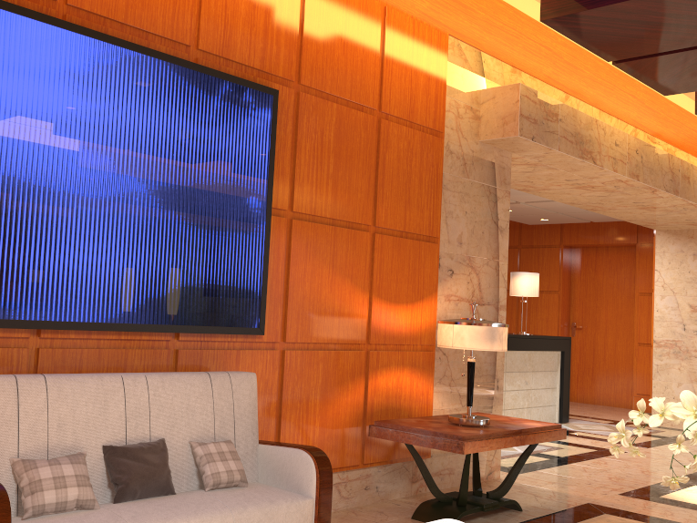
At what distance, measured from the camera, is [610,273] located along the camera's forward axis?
549 inches

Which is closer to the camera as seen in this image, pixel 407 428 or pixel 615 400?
pixel 407 428

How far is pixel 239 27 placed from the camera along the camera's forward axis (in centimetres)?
461

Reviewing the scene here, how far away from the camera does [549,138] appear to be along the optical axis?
6.75m

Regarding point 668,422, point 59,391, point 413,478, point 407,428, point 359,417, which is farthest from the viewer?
point 668,422

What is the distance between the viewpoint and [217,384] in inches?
163

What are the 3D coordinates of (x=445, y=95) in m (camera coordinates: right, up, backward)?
(0.74, 1.27, -6.21)

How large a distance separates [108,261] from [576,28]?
11.6ft

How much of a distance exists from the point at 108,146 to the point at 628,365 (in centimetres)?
1155

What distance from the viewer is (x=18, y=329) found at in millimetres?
3607

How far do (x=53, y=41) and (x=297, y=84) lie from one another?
1.70m

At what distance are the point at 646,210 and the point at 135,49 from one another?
24.8 feet

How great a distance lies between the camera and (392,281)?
5.67 meters

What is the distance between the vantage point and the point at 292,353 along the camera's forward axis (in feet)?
16.2

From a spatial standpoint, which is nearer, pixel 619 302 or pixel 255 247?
pixel 255 247

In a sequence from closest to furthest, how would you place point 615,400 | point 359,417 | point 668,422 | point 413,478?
point 359,417
point 413,478
point 668,422
point 615,400

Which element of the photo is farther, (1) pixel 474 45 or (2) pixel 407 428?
(1) pixel 474 45

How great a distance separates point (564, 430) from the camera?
5.67m

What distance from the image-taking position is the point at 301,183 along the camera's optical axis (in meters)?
4.99

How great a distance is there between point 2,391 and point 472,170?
4241 millimetres

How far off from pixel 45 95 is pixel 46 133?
0.18 meters

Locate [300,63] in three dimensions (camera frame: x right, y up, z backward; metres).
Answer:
(-0.30, 1.24, -5.01)

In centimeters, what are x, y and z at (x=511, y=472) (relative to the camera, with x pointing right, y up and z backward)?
(110, -142, -555)
